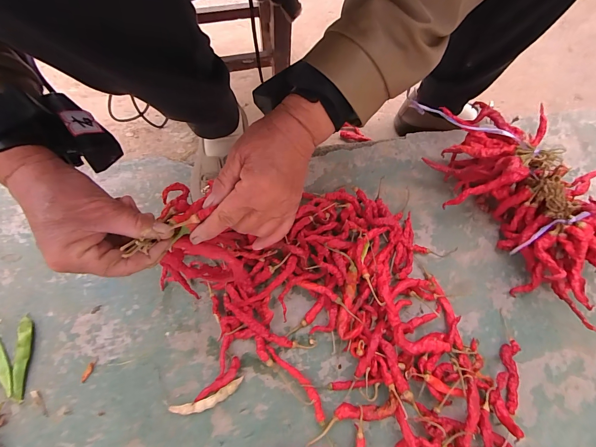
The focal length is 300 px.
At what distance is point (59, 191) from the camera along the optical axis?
20.8 cm

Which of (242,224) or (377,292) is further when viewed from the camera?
(377,292)

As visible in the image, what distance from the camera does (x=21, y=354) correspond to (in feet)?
1.185

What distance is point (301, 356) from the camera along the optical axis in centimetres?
36.5

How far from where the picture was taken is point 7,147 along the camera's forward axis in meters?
0.206

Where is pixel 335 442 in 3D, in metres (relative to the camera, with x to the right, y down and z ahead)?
(0.041, 0.241, 0.331)

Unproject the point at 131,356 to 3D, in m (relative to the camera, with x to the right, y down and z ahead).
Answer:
(-0.203, 0.163, 0.367)

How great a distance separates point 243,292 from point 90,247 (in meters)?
0.193

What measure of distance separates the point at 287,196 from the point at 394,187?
24.9cm

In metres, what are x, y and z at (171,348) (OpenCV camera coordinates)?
(-0.158, 0.155, 0.373)

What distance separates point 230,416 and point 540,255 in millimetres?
407

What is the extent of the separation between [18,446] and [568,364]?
64.0cm

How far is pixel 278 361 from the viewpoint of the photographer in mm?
359

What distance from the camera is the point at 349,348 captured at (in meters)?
0.364

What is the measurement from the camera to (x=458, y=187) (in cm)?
44.3

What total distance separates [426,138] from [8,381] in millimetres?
654

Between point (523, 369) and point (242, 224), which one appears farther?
point (523, 369)

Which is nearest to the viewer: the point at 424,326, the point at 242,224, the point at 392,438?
the point at 242,224

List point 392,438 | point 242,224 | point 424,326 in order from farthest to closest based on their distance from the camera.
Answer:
1. point 424,326
2. point 392,438
3. point 242,224

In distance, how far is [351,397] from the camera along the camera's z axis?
1.123 ft

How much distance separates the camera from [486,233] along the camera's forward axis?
0.424m

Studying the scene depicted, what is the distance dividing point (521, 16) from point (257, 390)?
0.529m
